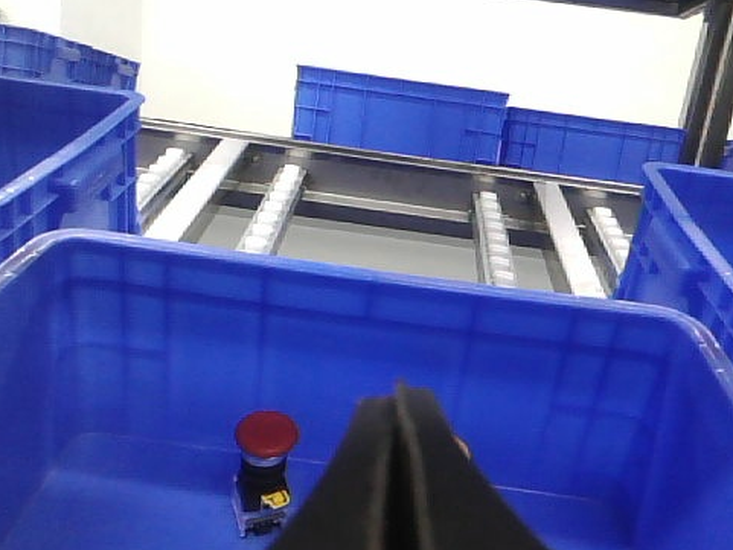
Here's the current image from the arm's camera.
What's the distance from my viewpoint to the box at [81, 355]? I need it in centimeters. 52.5
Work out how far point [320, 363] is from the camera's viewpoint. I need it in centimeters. 51.5
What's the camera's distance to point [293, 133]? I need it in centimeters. 151.7
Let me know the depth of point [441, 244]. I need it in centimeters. 111.7
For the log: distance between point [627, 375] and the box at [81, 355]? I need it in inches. 14.6
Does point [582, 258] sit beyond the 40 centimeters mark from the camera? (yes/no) yes
